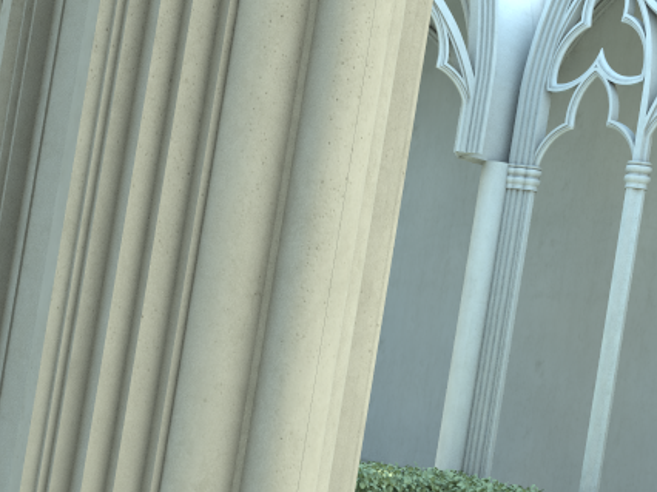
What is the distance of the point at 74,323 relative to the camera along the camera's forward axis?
89.3 inches

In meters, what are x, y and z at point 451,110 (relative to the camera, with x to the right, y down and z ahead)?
(1.89, -2.12, 21.91)

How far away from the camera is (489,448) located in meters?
13.9

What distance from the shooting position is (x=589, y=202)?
19.2 meters

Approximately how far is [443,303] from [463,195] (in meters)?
1.68

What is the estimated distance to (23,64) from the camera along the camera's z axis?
8.68ft

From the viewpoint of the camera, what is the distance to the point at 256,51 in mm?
2279

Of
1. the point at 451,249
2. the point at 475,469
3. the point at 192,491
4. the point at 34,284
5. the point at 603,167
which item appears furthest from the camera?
the point at 451,249

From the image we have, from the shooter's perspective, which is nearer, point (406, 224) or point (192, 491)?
point (192, 491)

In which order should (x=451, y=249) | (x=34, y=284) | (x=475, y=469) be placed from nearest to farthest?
1. (x=34, y=284)
2. (x=475, y=469)
3. (x=451, y=249)

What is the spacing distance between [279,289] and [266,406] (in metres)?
0.19

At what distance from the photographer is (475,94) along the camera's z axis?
14.0m

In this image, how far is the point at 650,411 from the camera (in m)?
17.8

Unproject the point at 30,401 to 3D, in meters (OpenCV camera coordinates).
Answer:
(-0.50, 0.26, 2.27)

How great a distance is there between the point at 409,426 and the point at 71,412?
19319 mm

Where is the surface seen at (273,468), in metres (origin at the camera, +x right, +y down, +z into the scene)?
(-0.09, 0.36, 2.20)

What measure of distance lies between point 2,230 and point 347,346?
731mm

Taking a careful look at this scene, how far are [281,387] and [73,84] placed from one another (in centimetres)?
74

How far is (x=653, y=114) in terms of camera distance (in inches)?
513

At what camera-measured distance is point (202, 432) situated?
7.30 ft

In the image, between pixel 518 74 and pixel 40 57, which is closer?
pixel 40 57

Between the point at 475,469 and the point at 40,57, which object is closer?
the point at 40,57

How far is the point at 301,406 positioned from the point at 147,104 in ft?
1.85
